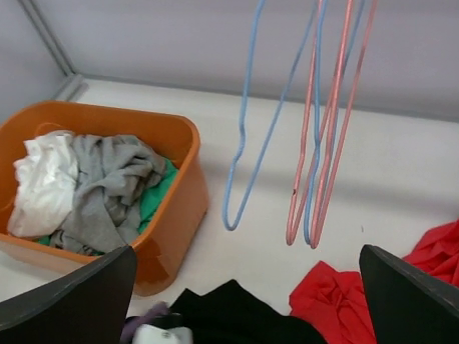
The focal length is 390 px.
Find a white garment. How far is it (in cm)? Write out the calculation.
Position in the image: (46, 173)
Edge pixels: (39, 236), (49, 133)
Apparent size = √((49 − 39)² + (236 − 133)²) = 103 px
True size ≈ 17.2 cm
Depth = focal length × true size ÷ apparent size = 390 × 17.2 ÷ 103 = 65.1 cm
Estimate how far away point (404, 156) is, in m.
0.723
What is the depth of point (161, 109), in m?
0.912
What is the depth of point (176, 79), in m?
0.950
